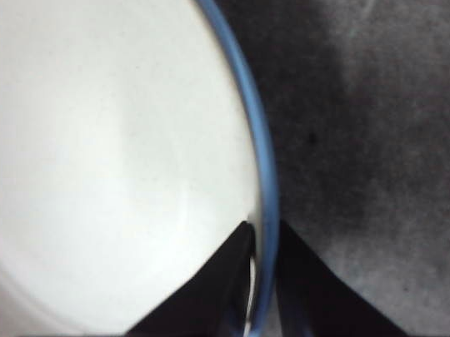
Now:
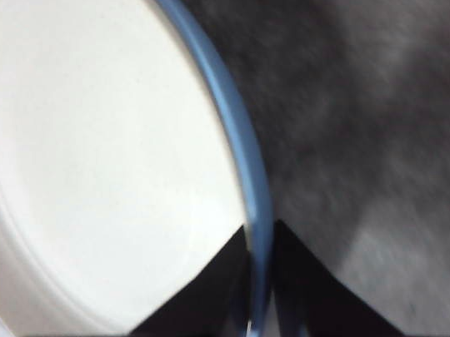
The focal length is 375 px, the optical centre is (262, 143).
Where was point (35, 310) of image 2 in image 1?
out of view
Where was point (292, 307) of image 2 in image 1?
on the gripper
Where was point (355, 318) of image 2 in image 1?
on the gripper
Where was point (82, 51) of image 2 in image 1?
out of view
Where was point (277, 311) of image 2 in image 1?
on the gripper
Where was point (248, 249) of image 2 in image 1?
on the gripper
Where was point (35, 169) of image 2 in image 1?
out of view
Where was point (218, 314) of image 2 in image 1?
on the gripper
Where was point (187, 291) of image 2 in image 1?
on the gripper
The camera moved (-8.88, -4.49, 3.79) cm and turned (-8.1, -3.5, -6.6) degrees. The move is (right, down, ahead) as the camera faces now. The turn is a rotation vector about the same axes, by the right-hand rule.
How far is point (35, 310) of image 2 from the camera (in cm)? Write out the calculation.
Same point in image 1: out of view, so can't triangulate
Depth ~ 19.4 cm
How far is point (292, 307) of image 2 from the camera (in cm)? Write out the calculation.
Same point in image 1: it moves with the camera, so can't triangulate
Depth ~ 8.6 cm
